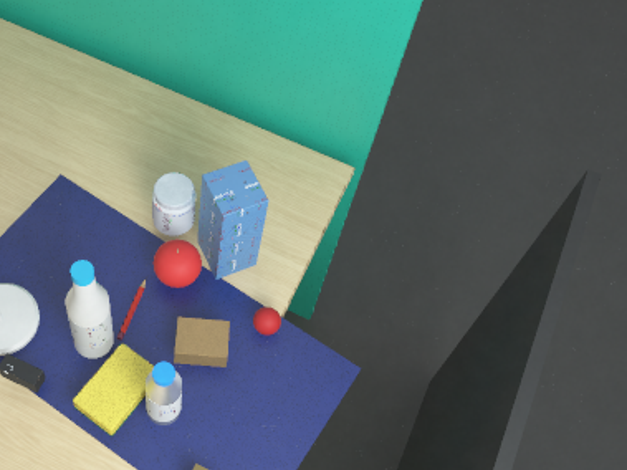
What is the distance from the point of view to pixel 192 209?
4.540 feet

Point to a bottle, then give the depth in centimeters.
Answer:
(162,394), 117.1 centimeters

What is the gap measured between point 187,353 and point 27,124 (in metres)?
0.523

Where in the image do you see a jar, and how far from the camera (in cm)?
(174, 204), 134.5 cm

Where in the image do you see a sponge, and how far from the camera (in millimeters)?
(114, 389), 1250 millimeters

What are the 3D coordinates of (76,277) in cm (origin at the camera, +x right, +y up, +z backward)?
(-30.5, -5.5, -111.0)

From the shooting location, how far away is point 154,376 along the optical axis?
3.771 ft

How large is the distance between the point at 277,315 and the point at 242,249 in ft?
0.370

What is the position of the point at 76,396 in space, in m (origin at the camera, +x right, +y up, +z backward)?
(-0.338, -0.231, -1.237)

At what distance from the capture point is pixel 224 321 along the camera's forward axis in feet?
4.324

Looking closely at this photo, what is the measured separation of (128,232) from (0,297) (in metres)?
0.228

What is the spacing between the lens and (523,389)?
115.7 centimetres

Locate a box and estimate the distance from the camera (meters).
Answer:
(22, 373), 1.237 meters

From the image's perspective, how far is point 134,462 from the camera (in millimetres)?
1236

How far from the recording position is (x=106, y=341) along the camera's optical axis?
4.179 ft

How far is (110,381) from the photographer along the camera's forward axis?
1255 millimetres

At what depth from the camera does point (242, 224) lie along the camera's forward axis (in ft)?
4.172
